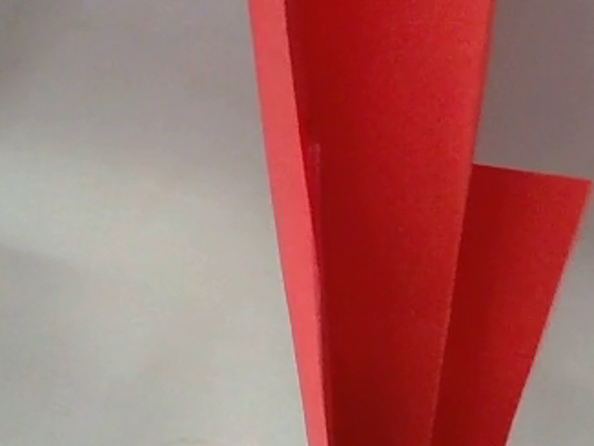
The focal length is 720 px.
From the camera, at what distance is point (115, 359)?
24.2 cm

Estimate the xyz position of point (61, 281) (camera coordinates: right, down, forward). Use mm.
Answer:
(-82, 21, 253)

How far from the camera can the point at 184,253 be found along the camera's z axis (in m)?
0.23

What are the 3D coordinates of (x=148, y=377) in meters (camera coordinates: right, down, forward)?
(-0.049, 0.051, 0.236)

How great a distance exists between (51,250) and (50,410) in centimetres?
5.8

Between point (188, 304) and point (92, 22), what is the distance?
101 millimetres

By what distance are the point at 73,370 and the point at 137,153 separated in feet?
0.26

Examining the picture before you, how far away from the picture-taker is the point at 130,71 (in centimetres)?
23.8

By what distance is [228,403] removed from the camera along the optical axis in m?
0.22

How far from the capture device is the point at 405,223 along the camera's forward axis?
4.22 inches

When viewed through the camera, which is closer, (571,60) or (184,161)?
(571,60)

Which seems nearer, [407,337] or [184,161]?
[407,337]

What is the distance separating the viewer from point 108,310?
0.800 ft

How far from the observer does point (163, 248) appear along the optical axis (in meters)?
0.23

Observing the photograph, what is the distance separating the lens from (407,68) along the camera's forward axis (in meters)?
0.11

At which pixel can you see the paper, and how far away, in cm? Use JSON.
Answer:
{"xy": [383, 86], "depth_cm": 10.8}

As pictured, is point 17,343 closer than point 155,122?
No

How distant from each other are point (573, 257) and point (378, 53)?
9.4cm
